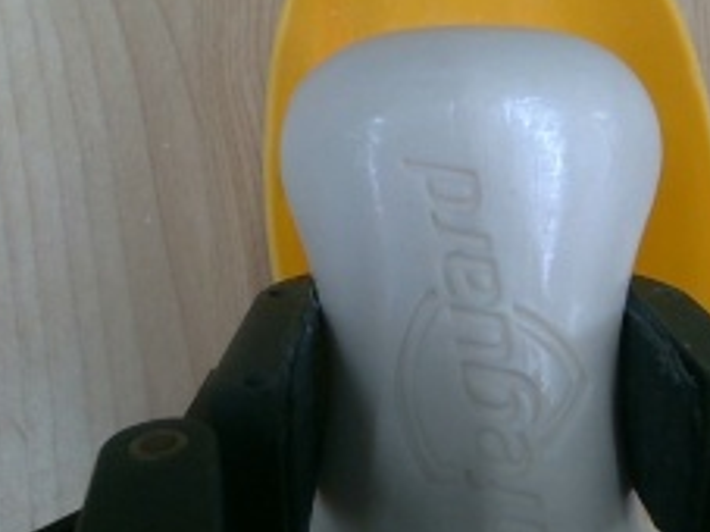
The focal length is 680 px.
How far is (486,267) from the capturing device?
0.075m

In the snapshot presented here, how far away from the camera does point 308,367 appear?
8.0 cm

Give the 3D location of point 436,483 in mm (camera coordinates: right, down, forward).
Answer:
(9, 25, 76)

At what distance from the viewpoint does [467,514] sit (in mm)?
75

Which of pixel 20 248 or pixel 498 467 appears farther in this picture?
pixel 20 248

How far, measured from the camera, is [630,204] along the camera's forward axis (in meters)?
0.081

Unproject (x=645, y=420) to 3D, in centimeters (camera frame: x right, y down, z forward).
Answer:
(3.5, 1.9, 7.9)

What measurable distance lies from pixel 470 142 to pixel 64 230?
12.4 centimetres

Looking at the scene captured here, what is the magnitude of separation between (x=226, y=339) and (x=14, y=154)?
6.7cm

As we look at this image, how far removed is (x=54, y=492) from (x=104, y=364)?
33 millimetres

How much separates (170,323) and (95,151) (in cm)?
4.5

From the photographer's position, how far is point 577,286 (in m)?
0.077

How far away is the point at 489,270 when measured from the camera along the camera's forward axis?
0.247ft

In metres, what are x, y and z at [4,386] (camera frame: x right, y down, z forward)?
(-0.083, 0.029, 0.169)

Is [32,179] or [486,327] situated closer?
[486,327]

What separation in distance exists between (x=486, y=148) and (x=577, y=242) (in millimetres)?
15

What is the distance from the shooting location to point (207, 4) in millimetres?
169

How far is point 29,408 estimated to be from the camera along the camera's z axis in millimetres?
168

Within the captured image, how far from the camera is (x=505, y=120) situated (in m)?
0.075

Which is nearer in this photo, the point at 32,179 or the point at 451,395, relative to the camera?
the point at 451,395

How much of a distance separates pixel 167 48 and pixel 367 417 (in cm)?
12.2
